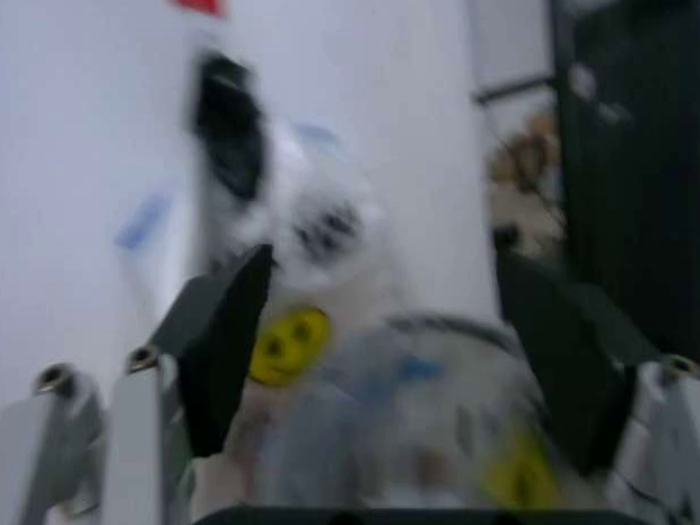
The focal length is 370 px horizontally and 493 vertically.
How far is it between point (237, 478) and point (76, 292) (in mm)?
271

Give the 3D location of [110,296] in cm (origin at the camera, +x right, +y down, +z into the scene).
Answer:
(-29.7, 3.2, 45.3)

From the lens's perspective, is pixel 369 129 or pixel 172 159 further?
pixel 369 129

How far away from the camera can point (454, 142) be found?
0.807 m

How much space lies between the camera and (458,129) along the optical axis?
0.814m

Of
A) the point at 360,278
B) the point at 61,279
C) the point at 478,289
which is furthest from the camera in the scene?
the point at 478,289

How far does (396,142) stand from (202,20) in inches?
14.51

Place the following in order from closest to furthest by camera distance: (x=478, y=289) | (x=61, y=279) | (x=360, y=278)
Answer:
(x=61, y=279) < (x=360, y=278) < (x=478, y=289)

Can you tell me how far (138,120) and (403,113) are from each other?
45.8 cm

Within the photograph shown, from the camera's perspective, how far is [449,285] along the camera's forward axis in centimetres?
82.8

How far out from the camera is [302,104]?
23.14 inches

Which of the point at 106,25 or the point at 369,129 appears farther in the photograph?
the point at 369,129

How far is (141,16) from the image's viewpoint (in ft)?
1.489

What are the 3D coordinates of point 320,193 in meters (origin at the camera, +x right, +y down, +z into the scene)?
(-0.044, -0.076, 0.546)

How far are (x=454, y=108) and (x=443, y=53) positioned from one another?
9.0cm

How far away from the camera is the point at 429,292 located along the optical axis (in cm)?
79.2

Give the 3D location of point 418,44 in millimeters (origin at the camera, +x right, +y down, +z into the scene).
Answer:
(136, -323, 727)

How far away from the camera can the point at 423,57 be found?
0.737 meters

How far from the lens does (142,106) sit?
461 millimetres

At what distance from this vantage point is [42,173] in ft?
1.344

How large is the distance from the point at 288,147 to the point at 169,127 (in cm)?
15.6

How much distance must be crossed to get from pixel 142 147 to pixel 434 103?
54.8 cm
